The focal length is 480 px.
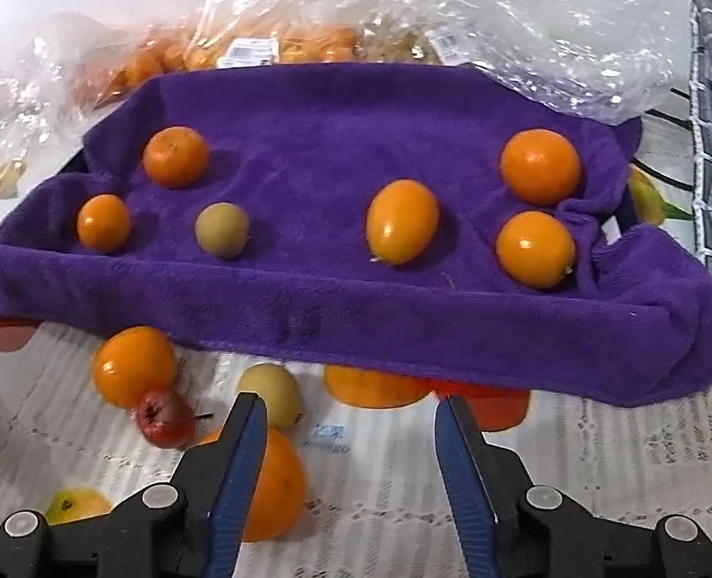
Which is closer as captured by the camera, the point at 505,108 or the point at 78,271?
the point at 78,271

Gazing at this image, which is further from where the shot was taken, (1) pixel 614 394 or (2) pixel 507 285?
(2) pixel 507 285

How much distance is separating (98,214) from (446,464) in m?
0.218

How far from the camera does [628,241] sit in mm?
180

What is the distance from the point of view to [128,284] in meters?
0.189

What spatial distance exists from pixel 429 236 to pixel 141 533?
17.0 cm

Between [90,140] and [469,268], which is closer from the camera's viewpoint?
[469,268]

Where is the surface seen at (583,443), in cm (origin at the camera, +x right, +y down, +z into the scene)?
(8.5, 5.8, 15.7)

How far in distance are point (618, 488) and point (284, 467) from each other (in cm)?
11.9

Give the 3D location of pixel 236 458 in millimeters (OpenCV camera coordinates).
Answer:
(-24, 34, 90)

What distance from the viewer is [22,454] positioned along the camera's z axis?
0.165 meters

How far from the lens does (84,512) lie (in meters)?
0.149

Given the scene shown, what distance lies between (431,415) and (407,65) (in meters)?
0.236

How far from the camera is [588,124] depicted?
242 mm

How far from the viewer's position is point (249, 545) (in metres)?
0.143

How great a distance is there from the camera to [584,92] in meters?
0.255

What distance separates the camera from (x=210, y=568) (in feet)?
0.214
